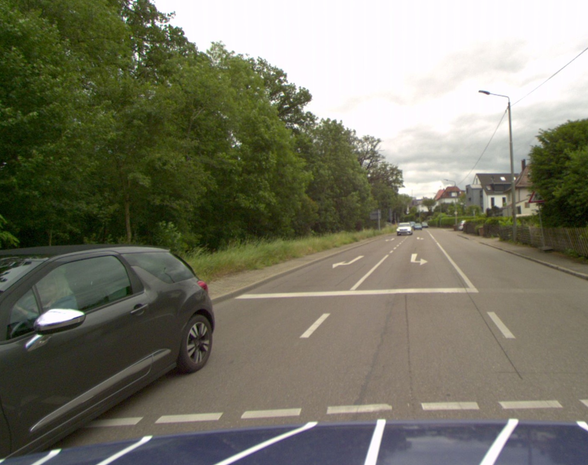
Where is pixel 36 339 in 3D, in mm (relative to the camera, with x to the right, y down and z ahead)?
(-1832, 793, 3440)

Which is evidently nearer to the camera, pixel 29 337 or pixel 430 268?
pixel 29 337

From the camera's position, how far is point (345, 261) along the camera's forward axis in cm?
1780

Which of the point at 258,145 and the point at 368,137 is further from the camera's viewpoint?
the point at 368,137

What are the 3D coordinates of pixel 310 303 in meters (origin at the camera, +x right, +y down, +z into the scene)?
(0.46, 1.54, 8.67)

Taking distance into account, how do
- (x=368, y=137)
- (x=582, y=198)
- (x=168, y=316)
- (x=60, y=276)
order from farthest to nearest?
(x=368, y=137) → (x=582, y=198) → (x=168, y=316) → (x=60, y=276)

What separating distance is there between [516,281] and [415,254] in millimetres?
8965

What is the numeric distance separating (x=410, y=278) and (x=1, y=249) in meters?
10.0

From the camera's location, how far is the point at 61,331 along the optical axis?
3.57m

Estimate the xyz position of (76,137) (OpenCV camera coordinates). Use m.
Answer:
(-5.41, -2.49, 11.72)

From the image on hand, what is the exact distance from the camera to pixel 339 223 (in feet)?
151

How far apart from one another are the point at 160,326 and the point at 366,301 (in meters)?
4.90

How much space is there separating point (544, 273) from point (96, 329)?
456 inches

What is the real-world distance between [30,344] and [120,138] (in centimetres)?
1482

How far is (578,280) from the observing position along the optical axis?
346 inches

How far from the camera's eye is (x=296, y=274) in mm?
13953

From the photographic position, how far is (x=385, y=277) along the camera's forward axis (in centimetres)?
1173

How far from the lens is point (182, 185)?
58.4 feet

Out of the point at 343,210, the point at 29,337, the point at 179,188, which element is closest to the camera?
the point at 29,337

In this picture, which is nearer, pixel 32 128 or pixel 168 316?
pixel 168 316

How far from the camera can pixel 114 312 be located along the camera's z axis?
4.06m

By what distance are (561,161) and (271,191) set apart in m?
21.2

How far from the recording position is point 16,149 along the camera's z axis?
13.3 metres
